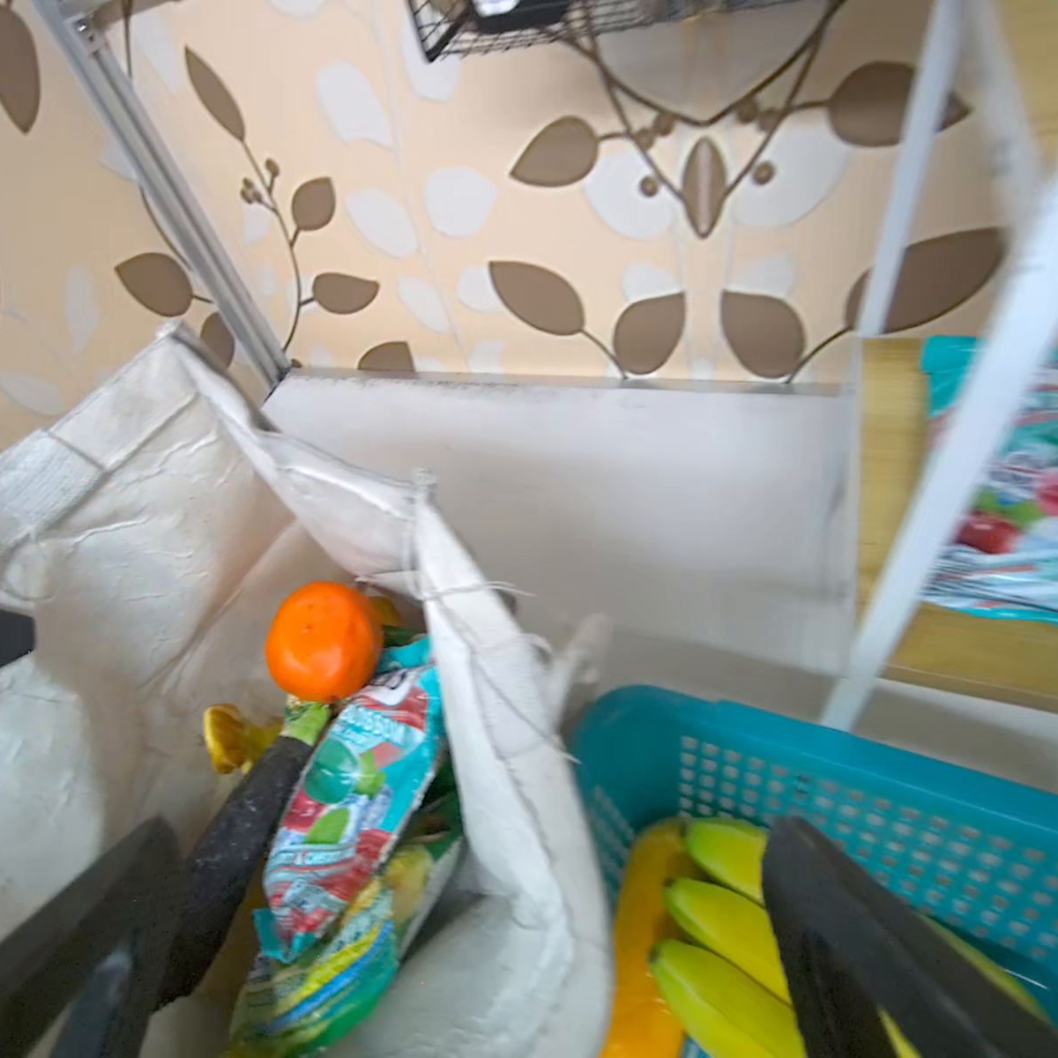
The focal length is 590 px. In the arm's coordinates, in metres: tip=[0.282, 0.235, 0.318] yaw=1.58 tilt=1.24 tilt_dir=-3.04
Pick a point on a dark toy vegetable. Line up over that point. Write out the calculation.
Dark toy vegetable: at (240, 853)
Spot straight below the gripper: (591, 995)
Gap right in the image: about -0.193 m
Gap up in the image: about 0.074 m
Image right, in the arm's axes = (cos(yaw), sin(yaw)) = (cos(1.58), sin(1.58)) = (-0.009, 1.000)
Image up, in the arm's axes = (-sin(yaw), cos(yaw)) = (-1.000, -0.009)
Move = gap right * image right + gap up * image up = -0.193 * (-0.009, 1.000) + 0.074 * (-1.000, -0.009) = (-0.072, -0.194) m
Target = tip + move = (0.282, 0.235) + (-0.072, -0.194) = (0.210, 0.041) m
Length of the move = sqrt((-0.072)^2 + (-0.194)^2) = 0.207 m
Lined up to begin with (within 0.02 m)? 0.207 >= 0.02, so no
